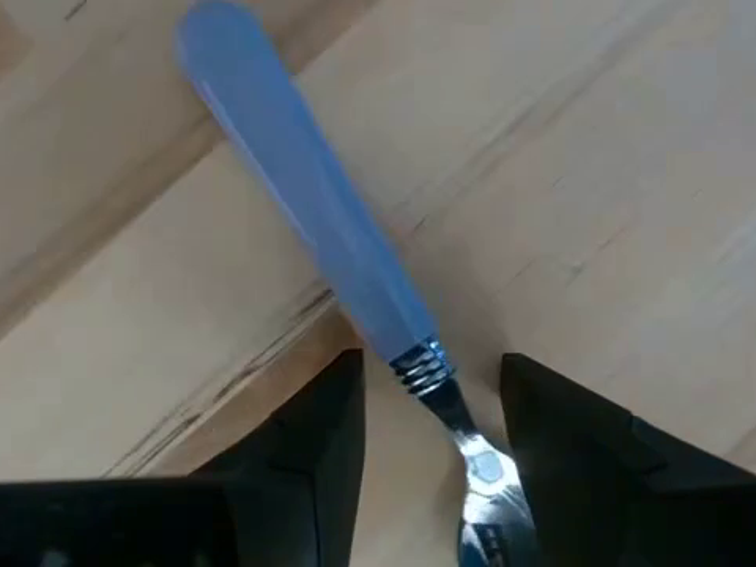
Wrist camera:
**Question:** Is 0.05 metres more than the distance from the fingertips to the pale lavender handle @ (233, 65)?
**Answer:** No.

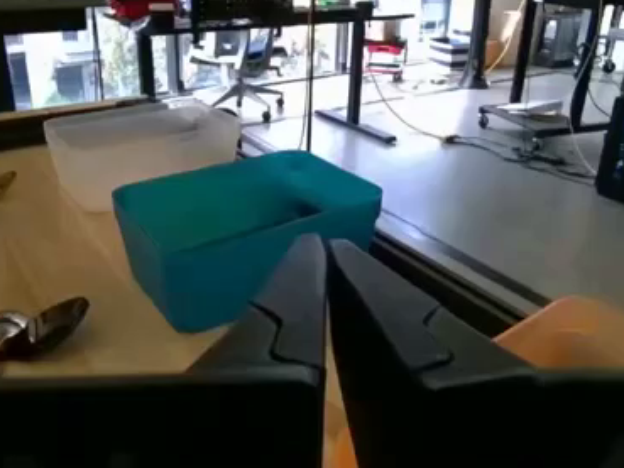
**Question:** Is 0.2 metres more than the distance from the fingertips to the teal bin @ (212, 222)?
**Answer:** No.

